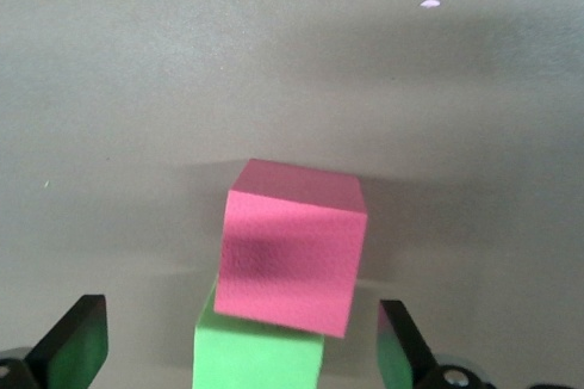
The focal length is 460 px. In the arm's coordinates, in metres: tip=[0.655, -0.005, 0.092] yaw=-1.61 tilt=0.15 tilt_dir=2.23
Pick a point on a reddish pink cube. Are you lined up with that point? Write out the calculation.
Reddish pink cube: pixel (293, 244)
Going straight down, the gripper lands at: (259, 271)
Offset right in the image ≈ 0.015 m
Offset up in the image ≈ 0.014 m
Image right, in the arm's axes = (cos(yaw), sin(yaw)) = (cos(-1.61), sin(-1.61)) = (-0.039, -0.999)
Image up, in the arm's axes = (-sin(yaw), cos(yaw)) = (0.999, -0.039)
Move = offset right * image right + offset up * image up = 0.015 * (-0.039, -0.999) + 0.014 * (0.999, -0.039) = (0.013, -0.016) m
New position = tip + move = (0.655, -0.005) + (0.013, -0.016) = (0.668, -0.021) m
Distance to move = sqrt(0.013^2 + (-0.016)^2) = 0.021 m
Lined up (within 0.02 m)? 0.021 >= 0.02, so no
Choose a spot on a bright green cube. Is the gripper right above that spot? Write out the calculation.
Bright green cube: pixel (254, 376)
Going straight down, the gripper lands at: (259, 271)
Offset right in the image ≈ -0.004 m
Offset up in the image ≈ -0.053 m
Image right, in the arm's axes = (cos(yaw), sin(yaw)) = (cos(-1.61), sin(-1.61)) = (-0.039, -0.999)
Image up, in the arm's axes = (-sin(yaw), cos(yaw)) = (0.999, -0.039)
Move = offset right * image right + offset up * image up = -0.004 * (-0.039, -0.999) + (-0.053) * (0.999, -0.039) = (-0.053, 0.006) m
New position = tip + move = (0.655, -0.005) + (-0.053, 0.006) = (0.602, 0.001) m
Distance to move = sqrt((-0.053)^2 + 0.006^2) = 0.053 m
Lined up (within 0.02 m)? 0.053 >= 0.02, so no
